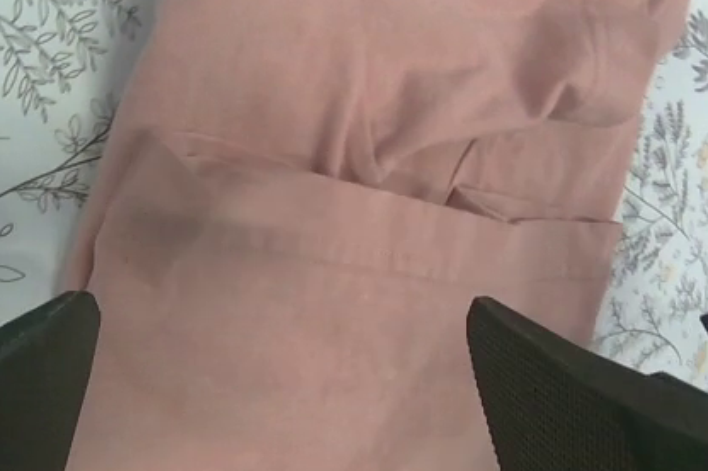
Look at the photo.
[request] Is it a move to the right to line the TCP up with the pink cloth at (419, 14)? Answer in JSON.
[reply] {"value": true}
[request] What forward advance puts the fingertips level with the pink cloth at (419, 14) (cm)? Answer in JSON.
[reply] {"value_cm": 11}
